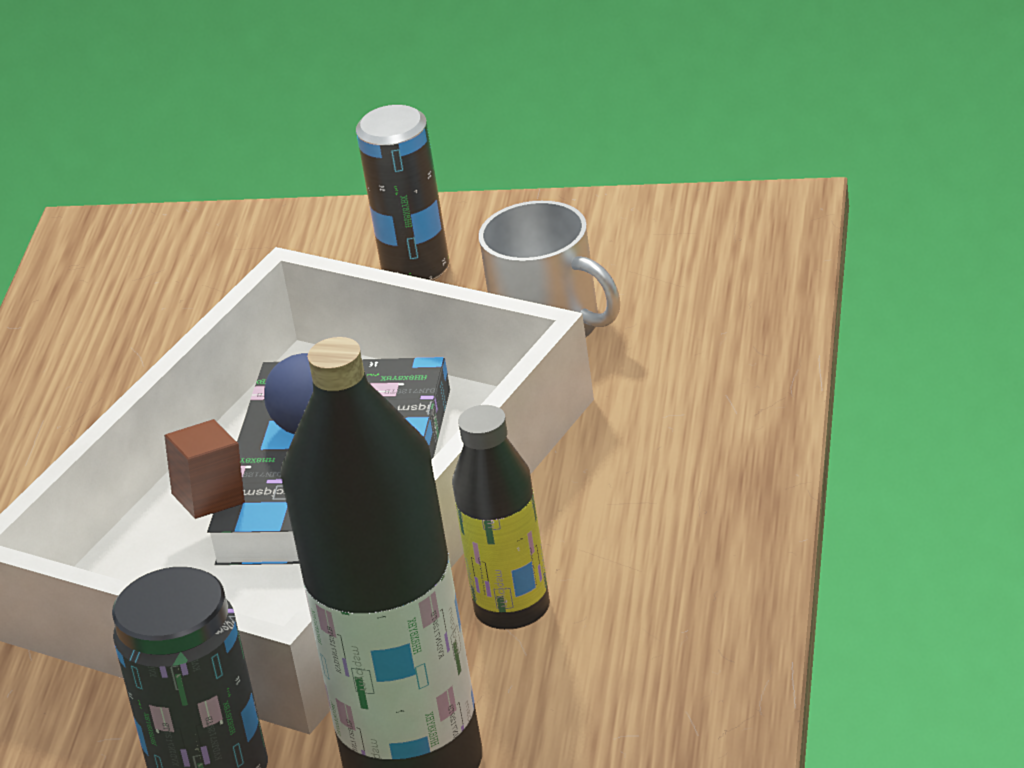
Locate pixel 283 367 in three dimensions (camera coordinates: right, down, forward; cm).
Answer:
(-15.8, -1.1, 215.8)

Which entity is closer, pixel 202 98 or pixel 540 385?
pixel 540 385

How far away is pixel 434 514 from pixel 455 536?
275mm

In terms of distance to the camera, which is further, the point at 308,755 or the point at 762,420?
the point at 762,420

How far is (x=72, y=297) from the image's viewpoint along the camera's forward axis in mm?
2429

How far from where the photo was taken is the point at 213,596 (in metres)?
1.87

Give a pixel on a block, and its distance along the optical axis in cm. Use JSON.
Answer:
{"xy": [204, 468], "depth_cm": 210.0}

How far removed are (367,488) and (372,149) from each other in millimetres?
584

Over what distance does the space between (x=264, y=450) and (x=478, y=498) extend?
0.25 meters

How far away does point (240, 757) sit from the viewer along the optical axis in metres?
1.92

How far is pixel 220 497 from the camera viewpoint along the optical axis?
211.7 centimetres

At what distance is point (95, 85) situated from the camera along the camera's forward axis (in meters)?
4.61

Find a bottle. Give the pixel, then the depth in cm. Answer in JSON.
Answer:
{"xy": [498, 523], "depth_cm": 198.5}

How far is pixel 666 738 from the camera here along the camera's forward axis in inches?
76.04

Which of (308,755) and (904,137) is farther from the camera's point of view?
(904,137)

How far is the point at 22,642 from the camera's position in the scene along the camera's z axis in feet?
6.83

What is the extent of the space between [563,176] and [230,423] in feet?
6.63

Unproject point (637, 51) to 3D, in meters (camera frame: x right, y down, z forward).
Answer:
(0.180, -0.478, 4.488)

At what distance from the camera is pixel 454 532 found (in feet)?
6.86
